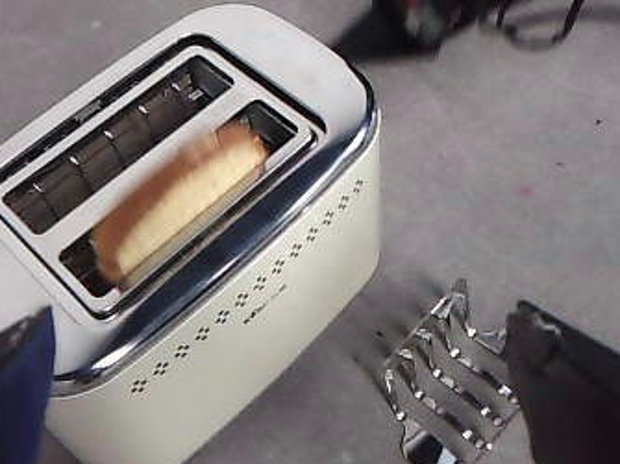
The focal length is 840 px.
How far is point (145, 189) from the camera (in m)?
0.433
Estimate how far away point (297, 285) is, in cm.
47.9
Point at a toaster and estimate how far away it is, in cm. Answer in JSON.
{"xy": [163, 355], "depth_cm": 41.8}
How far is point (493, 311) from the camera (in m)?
0.577
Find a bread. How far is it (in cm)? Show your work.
Location: (224, 158)
Opposite edges: (96, 261), (255, 133)
Size in the image = sqrt((255 - 96)^2 + (261 - 133)^2) = 204 px
True size: about 10.7 cm
Depth = focal length * true size / size in the image = 840 * 10.7 / 204 = 44.1 cm
